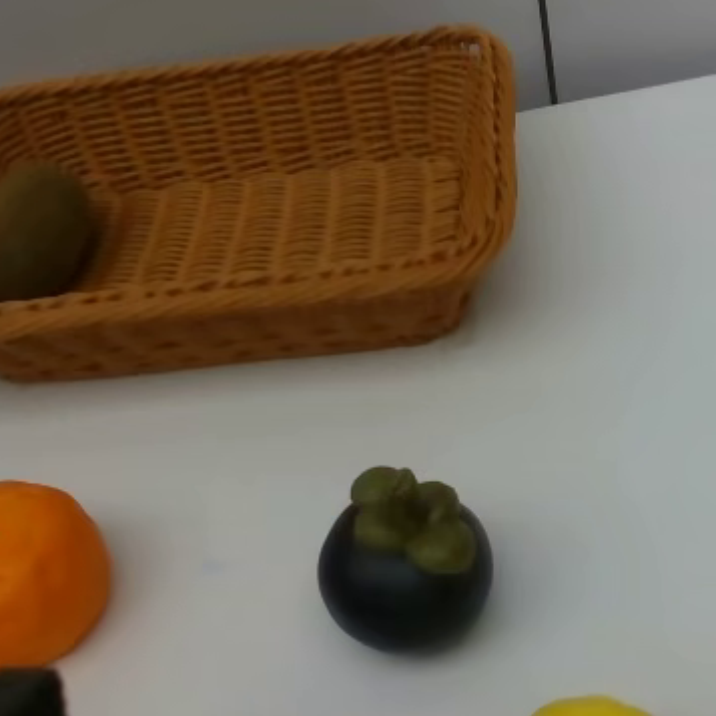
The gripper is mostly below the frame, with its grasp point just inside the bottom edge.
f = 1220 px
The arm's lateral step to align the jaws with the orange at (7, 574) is 6 inches left.
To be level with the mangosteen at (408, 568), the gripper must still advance 10 inches.
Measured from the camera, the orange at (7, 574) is 17 inches away.
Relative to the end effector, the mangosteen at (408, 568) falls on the left.
